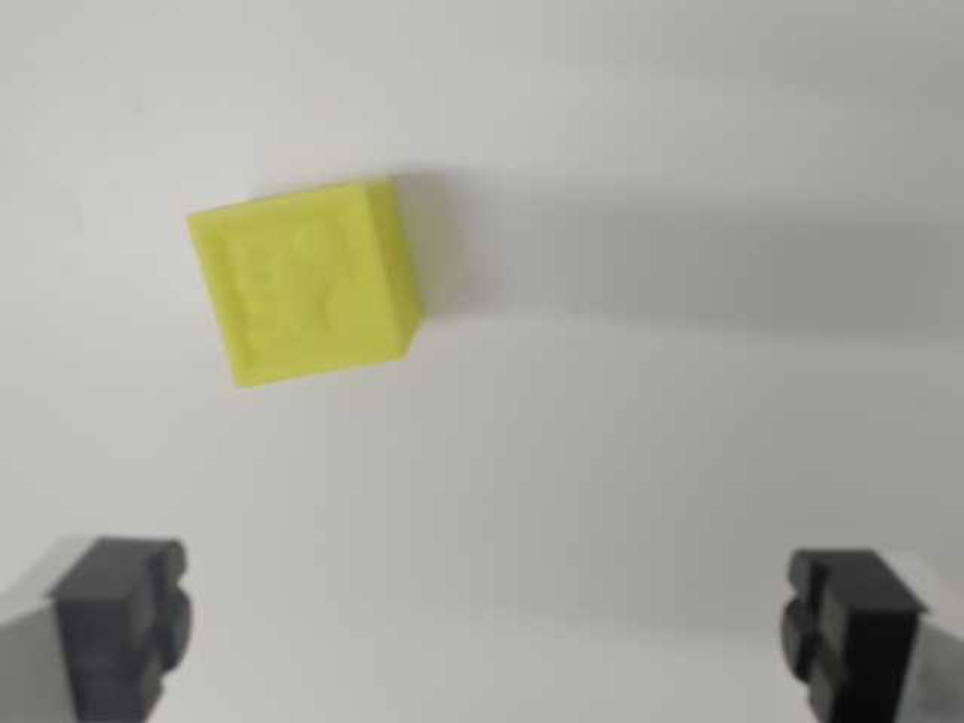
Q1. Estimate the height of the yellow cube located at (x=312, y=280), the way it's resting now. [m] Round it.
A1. Its top is 0.05 m up.

